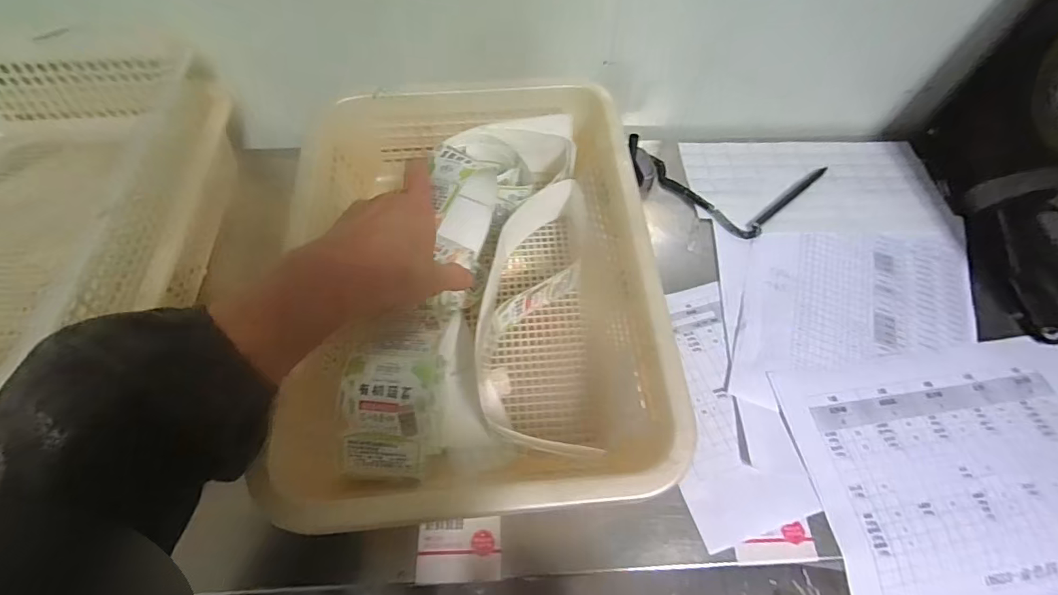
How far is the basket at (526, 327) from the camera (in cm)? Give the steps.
Edge pixels: (472, 89), (472, 517)
True size across the view ≈ 35.6 cm
Apparent size = 517 − 89 = 428 px
Focal length ≈ 470 px
Distance = focal length × true size / apparent size = 470 × 35.6 / 428 = 39.1 cm
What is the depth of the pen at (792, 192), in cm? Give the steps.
Edge pixels: (751, 225), (824, 166)
True size across the view ≈ 10.4 cm
Apparent size = √((824 − 751)² + (225 − 166)²) = 94 px
Distance = focal length × true size / apparent size = 470 × 10.4 / 94 = 52.0 cm
